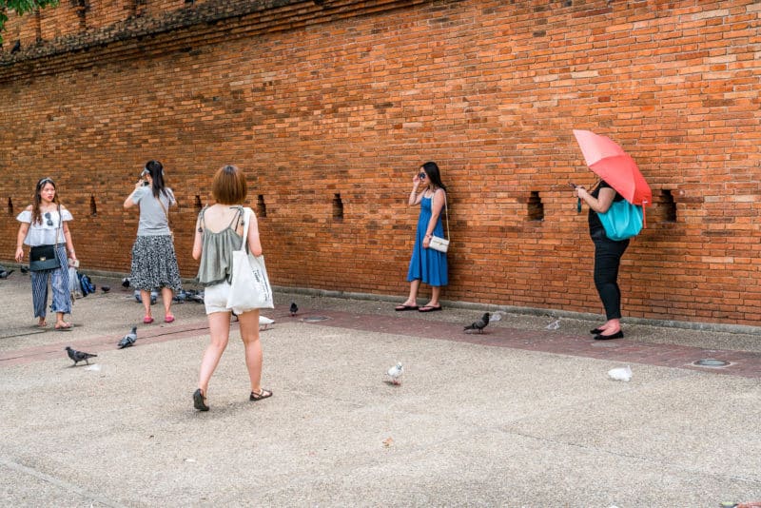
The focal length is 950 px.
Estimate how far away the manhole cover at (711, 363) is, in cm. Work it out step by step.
Edges: (692, 363), (730, 363)
Physical span ≈ 33.5 cm
Apparent span = 730 - 692 = 38 px
Depth = focal length · physical span / apparent span = 950 · 33.5 / 38 = 837.5 cm
